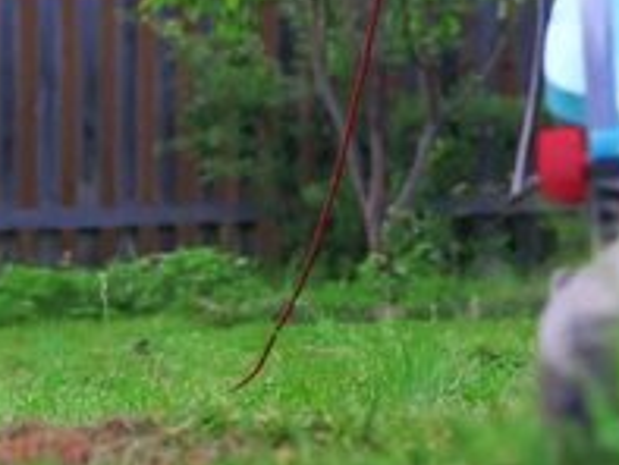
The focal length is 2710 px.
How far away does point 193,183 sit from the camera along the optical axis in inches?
421

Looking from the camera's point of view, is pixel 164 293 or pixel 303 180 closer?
pixel 164 293

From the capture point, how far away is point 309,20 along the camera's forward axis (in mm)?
9395

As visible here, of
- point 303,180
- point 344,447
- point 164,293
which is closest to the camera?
point 344,447

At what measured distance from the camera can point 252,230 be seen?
418 inches

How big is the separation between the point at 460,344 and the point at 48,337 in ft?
6.54

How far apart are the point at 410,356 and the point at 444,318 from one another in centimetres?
275

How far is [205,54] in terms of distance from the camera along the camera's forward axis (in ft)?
33.5

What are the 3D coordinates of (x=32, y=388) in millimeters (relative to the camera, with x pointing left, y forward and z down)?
(522, 5158, 294)

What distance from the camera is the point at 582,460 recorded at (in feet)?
7.22

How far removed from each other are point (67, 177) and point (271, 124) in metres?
0.87

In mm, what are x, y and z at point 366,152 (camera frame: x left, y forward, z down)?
(-206, 9879, -292)

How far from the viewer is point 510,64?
1038cm

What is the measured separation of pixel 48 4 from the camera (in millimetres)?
10613

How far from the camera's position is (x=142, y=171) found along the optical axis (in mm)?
10711

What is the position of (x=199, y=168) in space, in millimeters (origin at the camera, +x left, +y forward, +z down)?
(427, 10577, -251)

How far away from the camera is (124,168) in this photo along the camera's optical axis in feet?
35.1

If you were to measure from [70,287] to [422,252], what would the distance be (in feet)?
3.83

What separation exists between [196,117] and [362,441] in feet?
24.4

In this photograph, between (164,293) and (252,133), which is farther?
(252,133)

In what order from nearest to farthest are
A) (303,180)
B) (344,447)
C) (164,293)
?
(344,447) < (164,293) < (303,180)

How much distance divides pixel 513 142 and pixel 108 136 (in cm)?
168
